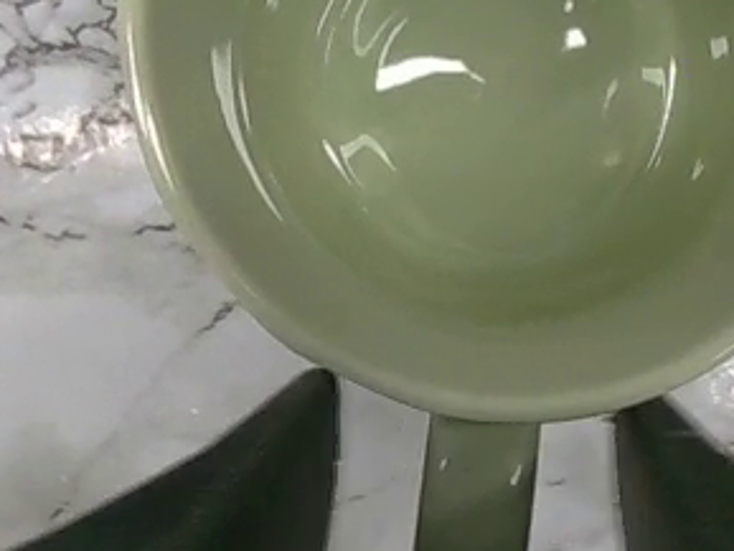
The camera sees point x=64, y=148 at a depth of 0.20 meters.
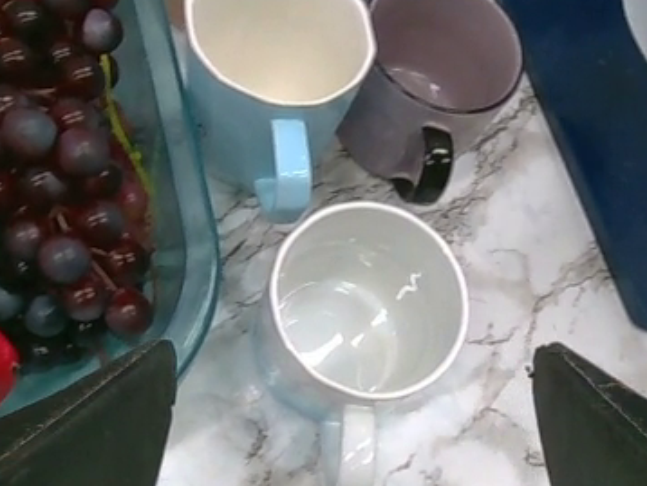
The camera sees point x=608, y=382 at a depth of 0.11 meters.
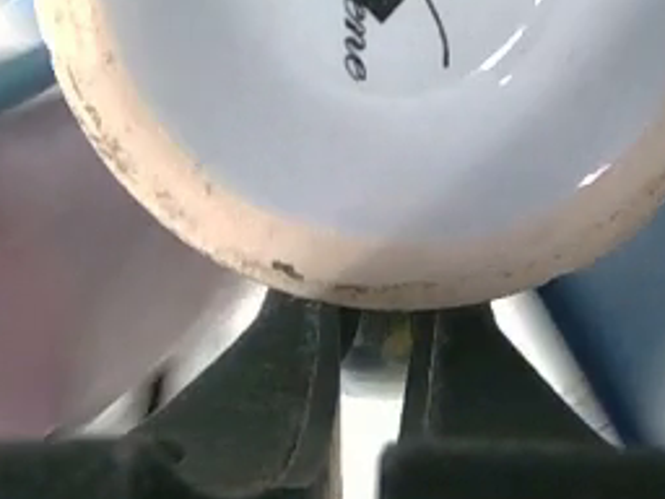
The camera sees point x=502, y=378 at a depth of 0.09 meters.
